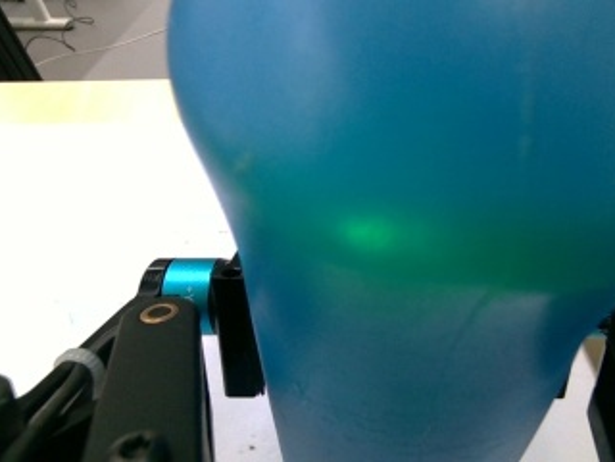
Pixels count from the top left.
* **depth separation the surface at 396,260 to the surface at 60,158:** 32 cm
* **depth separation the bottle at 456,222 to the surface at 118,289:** 22 cm
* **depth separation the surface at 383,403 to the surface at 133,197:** 27 cm
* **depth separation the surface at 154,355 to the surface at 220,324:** 3 cm
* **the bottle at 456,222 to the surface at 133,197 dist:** 32 cm
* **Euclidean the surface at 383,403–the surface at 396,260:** 3 cm
